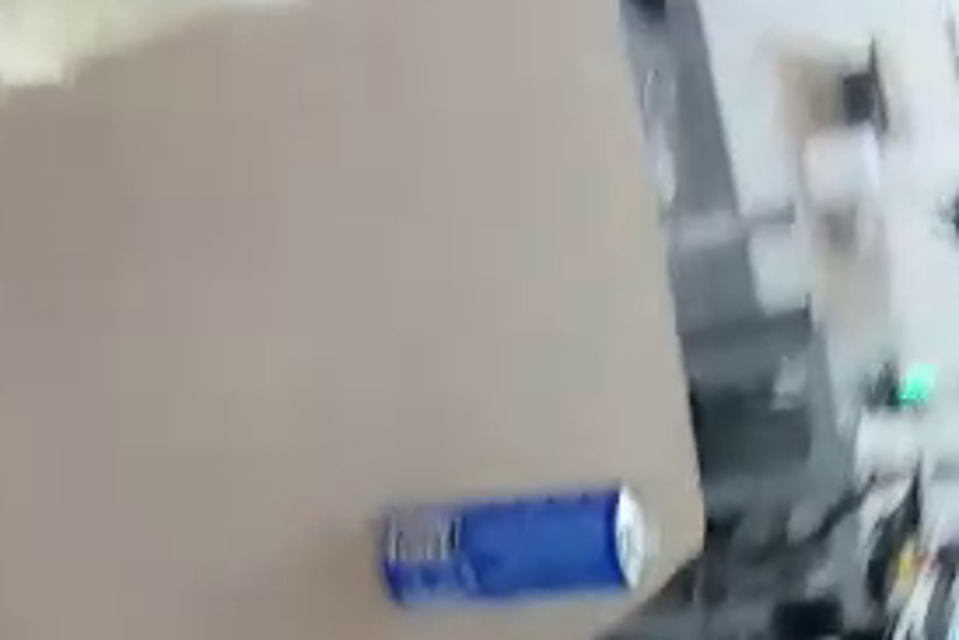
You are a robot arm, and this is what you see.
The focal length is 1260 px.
the blue can end-to-end length (cm): 13
the blue can real width (cm): 5
